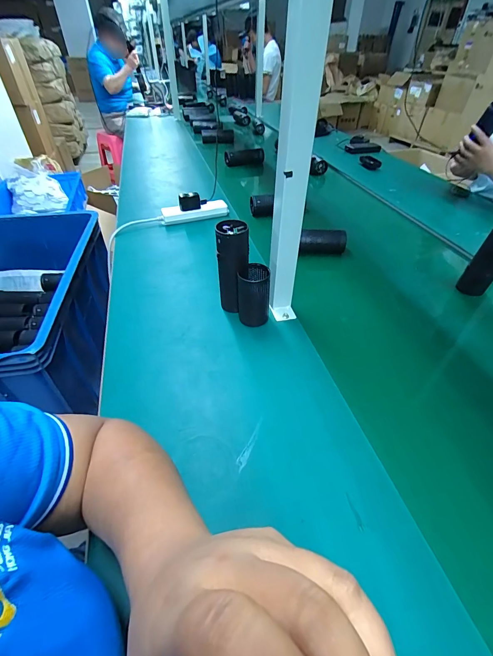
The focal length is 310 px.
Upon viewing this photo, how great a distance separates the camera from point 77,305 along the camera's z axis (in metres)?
0.712

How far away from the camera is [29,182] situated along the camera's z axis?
1.582 meters

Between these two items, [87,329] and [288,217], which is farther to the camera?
[87,329]

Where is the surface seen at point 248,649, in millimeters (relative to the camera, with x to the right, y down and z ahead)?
(1, 80, 78)

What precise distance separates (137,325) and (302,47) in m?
0.459

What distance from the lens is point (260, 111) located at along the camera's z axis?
6.786 feet

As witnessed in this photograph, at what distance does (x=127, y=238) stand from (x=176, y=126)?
148.1cm

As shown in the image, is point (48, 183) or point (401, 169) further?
point (48, 183)

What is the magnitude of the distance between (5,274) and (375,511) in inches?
43.45

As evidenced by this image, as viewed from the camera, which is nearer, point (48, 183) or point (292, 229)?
point (292, 229)

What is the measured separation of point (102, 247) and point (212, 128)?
3.373 feet

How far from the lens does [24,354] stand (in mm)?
509

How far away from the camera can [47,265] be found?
93.5 centimetres

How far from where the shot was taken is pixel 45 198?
5.126ft

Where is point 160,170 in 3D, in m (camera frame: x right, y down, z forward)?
(-0.334, -0.616, 1.216)

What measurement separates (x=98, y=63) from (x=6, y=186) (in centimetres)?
119.0

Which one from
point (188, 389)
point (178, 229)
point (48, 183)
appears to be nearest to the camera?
point (188, 389)

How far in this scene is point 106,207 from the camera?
179.6cm

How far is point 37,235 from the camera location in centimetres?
90.0

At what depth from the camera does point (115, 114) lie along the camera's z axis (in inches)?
87.74

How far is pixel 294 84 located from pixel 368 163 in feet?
3.506

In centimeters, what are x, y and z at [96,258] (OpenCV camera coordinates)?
(-43.5, -20.3, 90.5)

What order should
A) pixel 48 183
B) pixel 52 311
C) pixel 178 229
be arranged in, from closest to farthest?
1. pixel 52 311
2. pixel 178 229
3. pixel 48 183
